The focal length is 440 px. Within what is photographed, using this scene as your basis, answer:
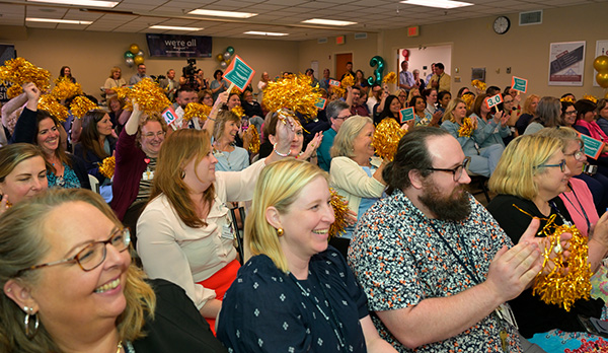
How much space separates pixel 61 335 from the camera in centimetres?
113

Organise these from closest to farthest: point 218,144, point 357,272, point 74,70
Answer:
point 357,272 → point 218,144 → point 74,70

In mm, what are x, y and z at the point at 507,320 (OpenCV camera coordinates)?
(848, 598, 1840)

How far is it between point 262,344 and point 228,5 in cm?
869

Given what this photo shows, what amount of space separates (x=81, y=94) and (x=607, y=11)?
383 inches

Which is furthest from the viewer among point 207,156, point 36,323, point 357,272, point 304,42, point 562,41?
point 304,42

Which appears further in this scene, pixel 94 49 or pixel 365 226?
pixel 94 49

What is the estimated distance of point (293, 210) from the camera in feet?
5.01

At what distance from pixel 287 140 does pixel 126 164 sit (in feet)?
4.69

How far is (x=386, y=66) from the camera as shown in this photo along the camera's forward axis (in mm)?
13695

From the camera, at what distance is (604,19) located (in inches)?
349

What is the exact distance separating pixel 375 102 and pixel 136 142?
22.2ft

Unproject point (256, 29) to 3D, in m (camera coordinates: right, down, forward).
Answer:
(-1.45, -4.51, 13.58)

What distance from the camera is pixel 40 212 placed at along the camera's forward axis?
3.65ft

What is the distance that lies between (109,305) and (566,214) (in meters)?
2.70

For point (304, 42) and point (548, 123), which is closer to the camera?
point (548, 123)

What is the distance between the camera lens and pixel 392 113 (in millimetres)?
7711

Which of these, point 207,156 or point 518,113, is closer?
point 207,156

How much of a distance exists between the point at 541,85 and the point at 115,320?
35.8 feet

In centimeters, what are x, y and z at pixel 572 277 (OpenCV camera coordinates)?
(113, 43, 186)

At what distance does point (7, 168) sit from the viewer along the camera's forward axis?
227 centimetres

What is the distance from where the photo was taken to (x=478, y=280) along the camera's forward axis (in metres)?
1.85

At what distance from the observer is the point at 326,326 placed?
4.77ft
